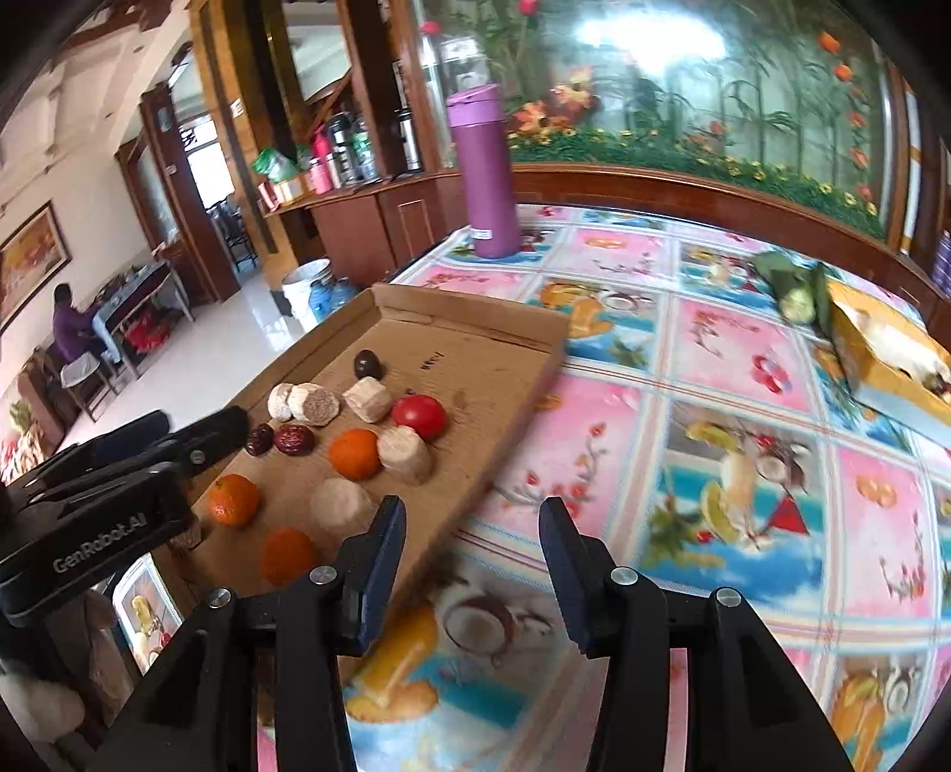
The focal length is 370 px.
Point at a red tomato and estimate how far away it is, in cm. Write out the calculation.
Location: (417, 411)
Opposite edges: (397, 401), (445, 428)
Span in pixels = √((445 − 397)² + (428 − 401)²) = 55 px
Physical span ≈ 3.4 cm
Depth = focal length × physical span ÷ span in pixels = 370 × 3.4 ÷ 55 = 22.9 cm
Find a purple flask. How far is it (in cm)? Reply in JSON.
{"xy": [476, 119], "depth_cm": 30.4}
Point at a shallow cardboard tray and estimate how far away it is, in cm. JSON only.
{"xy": [487, 357], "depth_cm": 28.0}
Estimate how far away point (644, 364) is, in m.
0.253
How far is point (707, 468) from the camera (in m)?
0.184
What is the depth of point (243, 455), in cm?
25.0
